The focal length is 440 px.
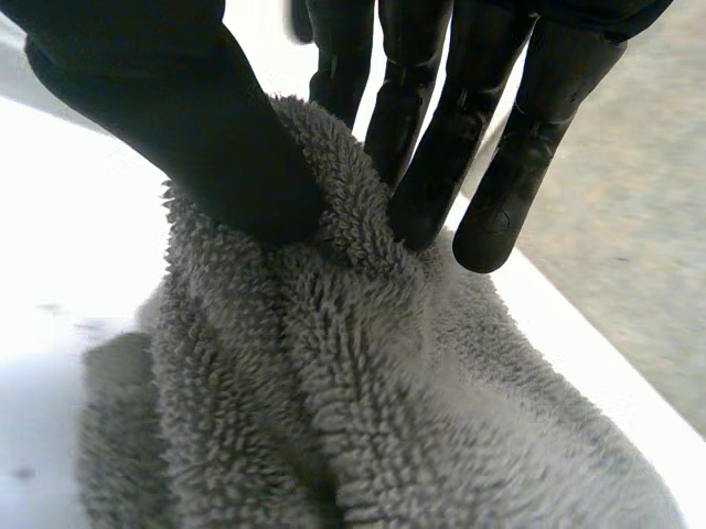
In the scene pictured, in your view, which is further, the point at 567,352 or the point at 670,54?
the point at 670,54

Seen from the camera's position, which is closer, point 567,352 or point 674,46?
point 567,352

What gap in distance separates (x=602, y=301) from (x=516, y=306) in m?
0.261

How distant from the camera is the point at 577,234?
70.2 cm

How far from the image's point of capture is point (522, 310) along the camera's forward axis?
0.483 m

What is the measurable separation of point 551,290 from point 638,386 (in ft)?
0.583

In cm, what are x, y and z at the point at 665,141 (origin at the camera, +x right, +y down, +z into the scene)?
(46.5, -17.6, 63.2)

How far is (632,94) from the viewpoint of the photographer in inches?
26.93

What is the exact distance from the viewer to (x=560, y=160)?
75.3 cm

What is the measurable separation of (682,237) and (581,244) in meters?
0.133

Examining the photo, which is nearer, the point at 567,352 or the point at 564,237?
the point at 567,352

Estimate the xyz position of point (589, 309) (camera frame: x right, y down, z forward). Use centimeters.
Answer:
(36.8, 7.4, 66.1)

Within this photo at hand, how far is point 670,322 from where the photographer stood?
0.579 m

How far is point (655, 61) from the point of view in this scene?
0.667m

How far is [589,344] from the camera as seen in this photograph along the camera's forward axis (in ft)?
1.806

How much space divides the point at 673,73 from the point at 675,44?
47 millimetres

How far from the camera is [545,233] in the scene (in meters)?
0.745

